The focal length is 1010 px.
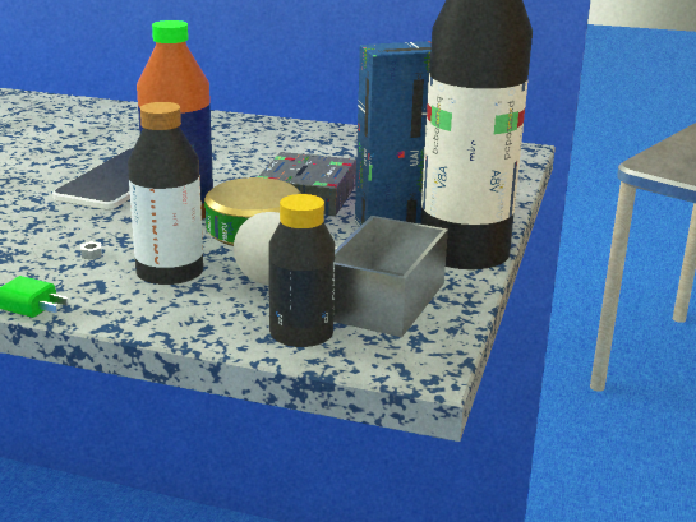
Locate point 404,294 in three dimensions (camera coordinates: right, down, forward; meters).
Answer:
(0.039, 0.023, 0.706)

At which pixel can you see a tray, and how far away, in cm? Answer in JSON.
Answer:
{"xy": [382, 291], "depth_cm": 71.2}

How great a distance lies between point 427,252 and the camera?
742mm

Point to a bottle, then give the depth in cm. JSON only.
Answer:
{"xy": [478, 95], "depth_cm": 76.3}

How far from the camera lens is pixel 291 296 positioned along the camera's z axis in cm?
68.9

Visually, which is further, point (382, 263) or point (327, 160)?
point (327, 160)

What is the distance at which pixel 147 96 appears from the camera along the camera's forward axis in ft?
2.80

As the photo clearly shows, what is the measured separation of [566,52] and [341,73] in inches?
10.90

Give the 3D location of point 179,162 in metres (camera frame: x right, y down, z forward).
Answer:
(-0.126, -0.074, 0.752)

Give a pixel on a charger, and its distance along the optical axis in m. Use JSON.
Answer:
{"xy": [28, 296], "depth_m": 0.725}

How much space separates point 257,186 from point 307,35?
0.45 meters

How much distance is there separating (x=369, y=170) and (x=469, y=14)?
0.16 metres

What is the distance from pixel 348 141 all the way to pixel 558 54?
0.28 meters

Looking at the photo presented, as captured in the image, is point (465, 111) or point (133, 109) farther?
point (133, 109)

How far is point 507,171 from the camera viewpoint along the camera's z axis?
79.8cm

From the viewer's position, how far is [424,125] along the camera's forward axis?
33.33 inches

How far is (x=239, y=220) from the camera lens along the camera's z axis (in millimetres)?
838

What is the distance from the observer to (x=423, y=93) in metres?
0.83

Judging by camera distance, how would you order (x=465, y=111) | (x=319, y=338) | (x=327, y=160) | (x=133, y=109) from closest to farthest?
(x=319, y=338)
(x=465, y=111)
(x=327, y=160)
(x=133, y=109)

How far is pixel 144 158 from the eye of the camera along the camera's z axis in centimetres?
74.9
